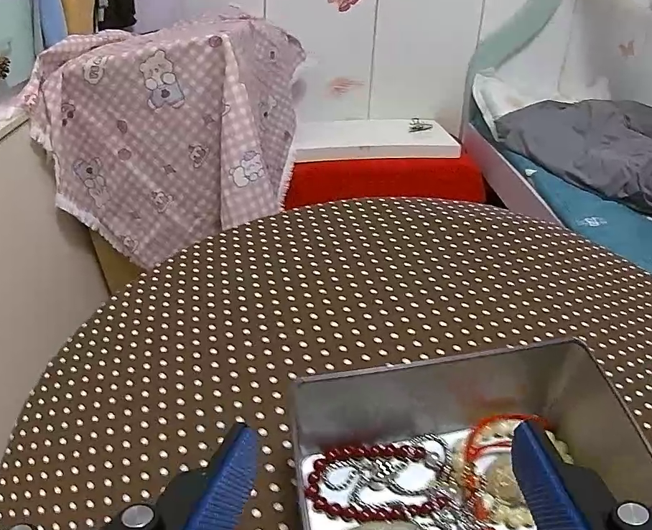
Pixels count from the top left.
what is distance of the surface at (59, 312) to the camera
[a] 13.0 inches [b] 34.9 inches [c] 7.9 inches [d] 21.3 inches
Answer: [b]
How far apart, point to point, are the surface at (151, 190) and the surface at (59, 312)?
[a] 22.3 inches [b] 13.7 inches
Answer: [b]
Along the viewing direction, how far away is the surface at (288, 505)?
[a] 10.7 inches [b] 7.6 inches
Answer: [b]
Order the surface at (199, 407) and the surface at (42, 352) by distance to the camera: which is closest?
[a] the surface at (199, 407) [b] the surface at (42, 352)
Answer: [a]
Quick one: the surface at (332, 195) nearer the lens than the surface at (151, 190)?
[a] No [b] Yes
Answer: [a]
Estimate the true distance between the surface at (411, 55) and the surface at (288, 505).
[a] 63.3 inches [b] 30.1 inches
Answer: [a]
